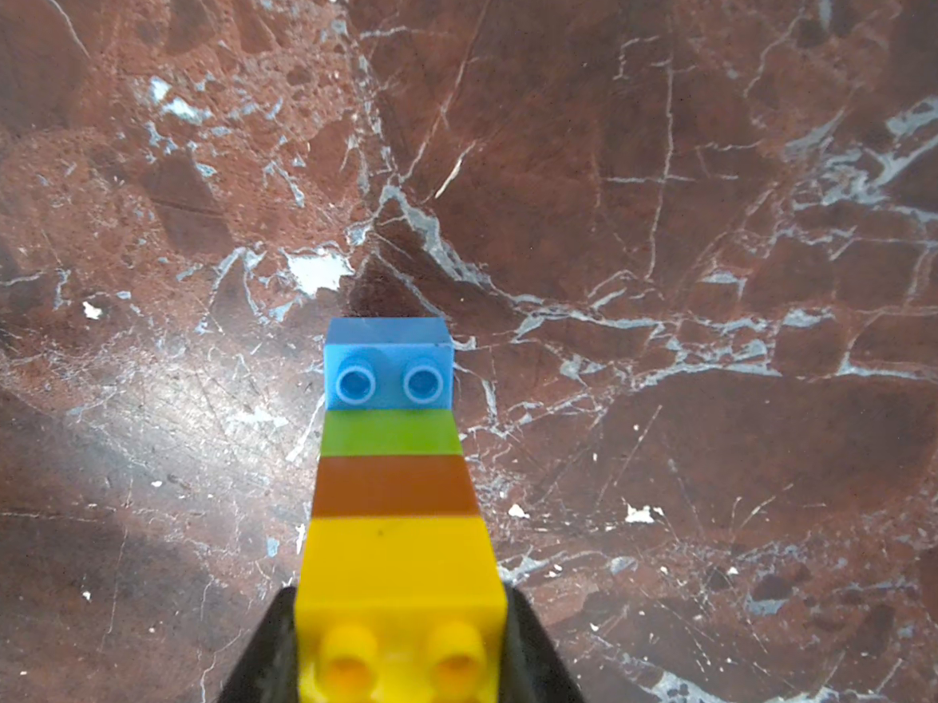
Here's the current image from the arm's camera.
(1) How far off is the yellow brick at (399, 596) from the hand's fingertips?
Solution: Close to 0.7 in.
